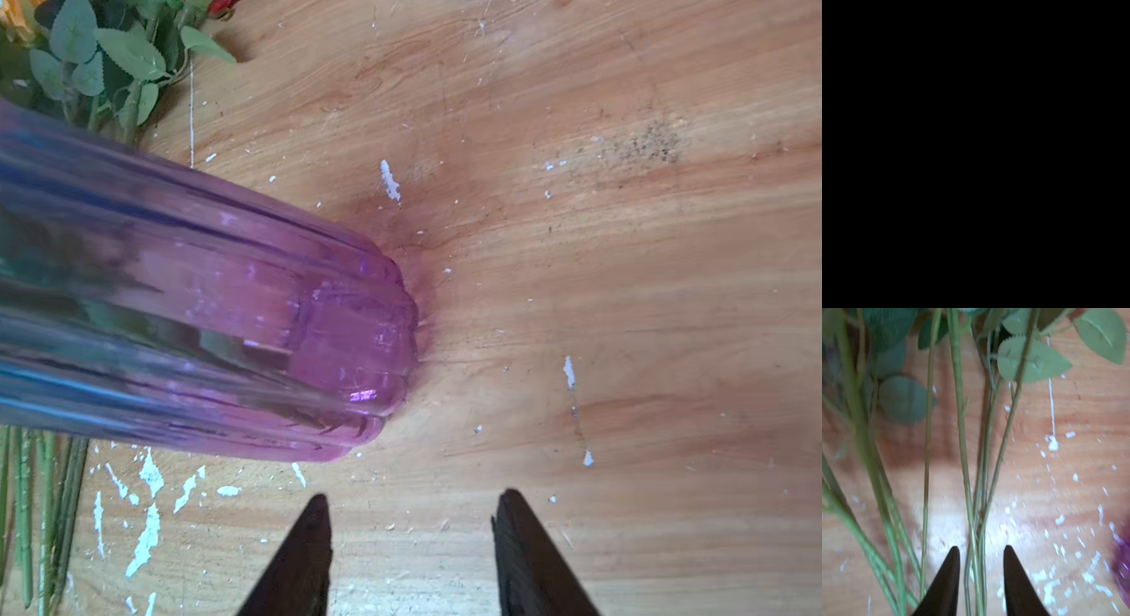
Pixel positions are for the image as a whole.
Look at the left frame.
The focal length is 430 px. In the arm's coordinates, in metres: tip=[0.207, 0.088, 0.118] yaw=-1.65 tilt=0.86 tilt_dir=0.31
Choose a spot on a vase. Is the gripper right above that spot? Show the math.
Vase: at (282, 329)
Where the gripper would land: (510, 463)
Gap right in the picture ≈ -0.054 m
Gap up in the picture ≈ 0.045 m
Picture right, in the arm's axes = (cos(yaw), sin(yaw)) = (cos(-1.65), sin(-1.65)) = (-0.079, -0.997)
Picture up, in the arm's axes = (-sin(yaw), cos(yaw)) = (0.997, -0.079)
Move = gap right × picture right + gap up × picture up = -0.054 × (-0.079, -0.997) + 0.045 × (0.997, -0.079) = (0.049, 0.050) m
Target = tip + move = (0.207, 0.088) + (0.049, 0.050) = (0.256, 0.138) m
Length of the move = √(0.049² + 0.050²) = 0.070 m
Lined up (within 0.02 m)? 0.070 ≥ 0.02, so no
